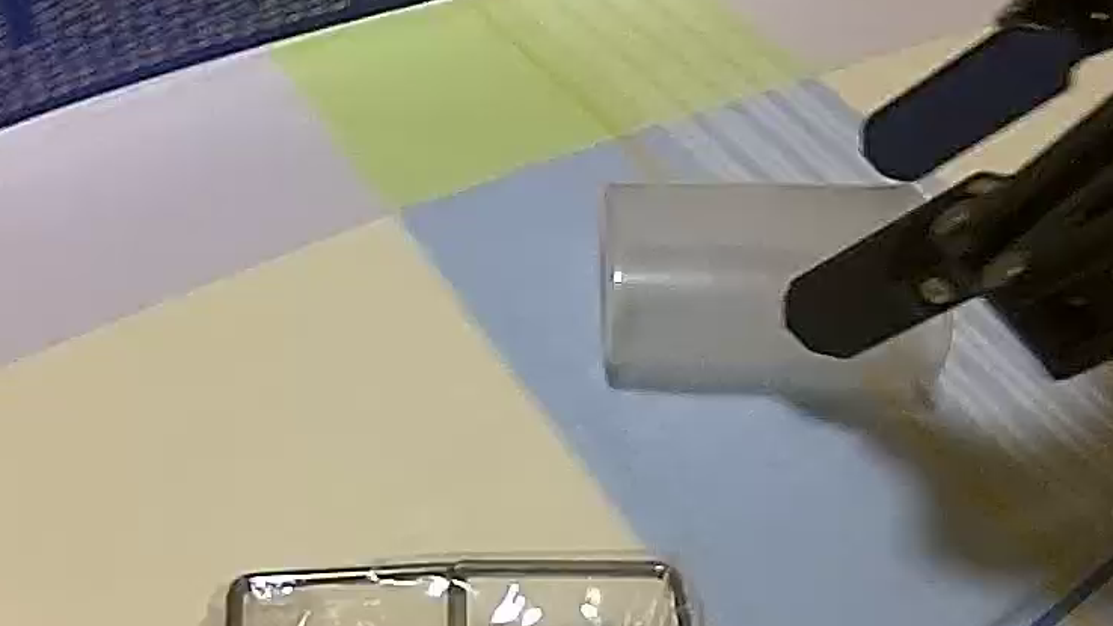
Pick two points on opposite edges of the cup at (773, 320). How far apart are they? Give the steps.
Real size: about 4.6 cm
Opposite edges: (772, 397), (775, 184)
Size in pixels = sqrt((775 - 772)^2 + (397 - 184)^2) = 213 px
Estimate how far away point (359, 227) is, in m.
0.273
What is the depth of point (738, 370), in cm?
22.9
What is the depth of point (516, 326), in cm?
24.9
